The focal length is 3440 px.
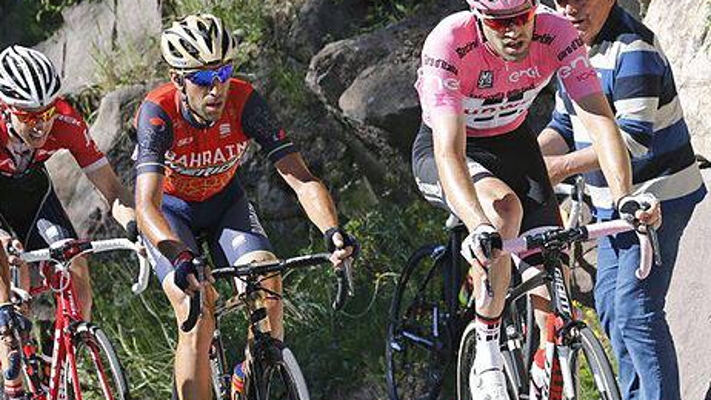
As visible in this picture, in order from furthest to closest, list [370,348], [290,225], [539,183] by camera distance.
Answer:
[290,225], [370,348], [539,183]

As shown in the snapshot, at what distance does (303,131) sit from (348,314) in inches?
173

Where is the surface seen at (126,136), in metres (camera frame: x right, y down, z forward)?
(-1.81, -0.51, 27.31)

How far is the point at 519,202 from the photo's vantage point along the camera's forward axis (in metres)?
13.9

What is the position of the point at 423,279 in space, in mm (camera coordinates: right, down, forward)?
(405, 469, 20359)

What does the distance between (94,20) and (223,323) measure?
8242 millimetres

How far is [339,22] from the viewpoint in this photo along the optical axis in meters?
28.6

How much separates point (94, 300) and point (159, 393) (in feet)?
8.29

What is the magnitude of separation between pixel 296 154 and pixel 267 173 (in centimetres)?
1210

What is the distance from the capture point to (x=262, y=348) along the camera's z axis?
535 inches

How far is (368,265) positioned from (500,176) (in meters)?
9.70

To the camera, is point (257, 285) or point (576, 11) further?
point (576, 11)

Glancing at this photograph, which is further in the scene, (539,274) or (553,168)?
(553,168)

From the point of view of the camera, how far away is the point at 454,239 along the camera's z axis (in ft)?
62.9

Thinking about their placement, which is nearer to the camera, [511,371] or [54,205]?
[511,371]

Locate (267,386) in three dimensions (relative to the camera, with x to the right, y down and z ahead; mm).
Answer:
(-349, 738, 13566)

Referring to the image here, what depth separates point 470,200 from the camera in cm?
1278

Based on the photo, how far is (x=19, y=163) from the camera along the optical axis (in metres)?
18.1

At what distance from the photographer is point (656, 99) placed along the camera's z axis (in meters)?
16.6

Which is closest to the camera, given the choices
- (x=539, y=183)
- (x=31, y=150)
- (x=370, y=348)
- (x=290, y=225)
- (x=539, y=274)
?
(x=539, y=274)

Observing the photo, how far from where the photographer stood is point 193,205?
51.3ft

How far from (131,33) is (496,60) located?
643 inches

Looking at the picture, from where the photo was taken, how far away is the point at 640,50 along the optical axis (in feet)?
54.6
